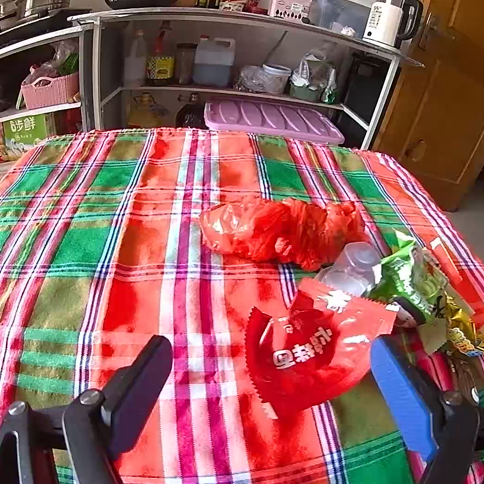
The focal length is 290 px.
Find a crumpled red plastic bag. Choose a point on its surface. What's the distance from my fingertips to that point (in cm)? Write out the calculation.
Where the fingertips would meet: pixel (269, 334), depth ≈ 13.1 cm
Crumpled red plastic bag: pixel (284, 228), depth ≈ 18.5 cm
Forward = object depth - fingertip depth = 18.5 - 13.1 = 5.4 cm
Right of the fingertips ≈ 1.0 cm
Down from the fingertips ≈ -5.6 cm
Straight-line distance = √(forward² + right² + down²) = √(5.4² + 1.0² + (-5.6)²) = 7.8 cm
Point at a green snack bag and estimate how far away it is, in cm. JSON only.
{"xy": [414, 279], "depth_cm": 15.9}
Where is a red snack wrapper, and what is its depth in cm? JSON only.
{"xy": [311, 350], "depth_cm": 15.1}
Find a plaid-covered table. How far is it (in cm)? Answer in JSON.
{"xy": [41, 242], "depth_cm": 17.9}
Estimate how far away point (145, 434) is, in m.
0.115
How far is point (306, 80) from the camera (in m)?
1.003
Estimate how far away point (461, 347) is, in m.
0.165
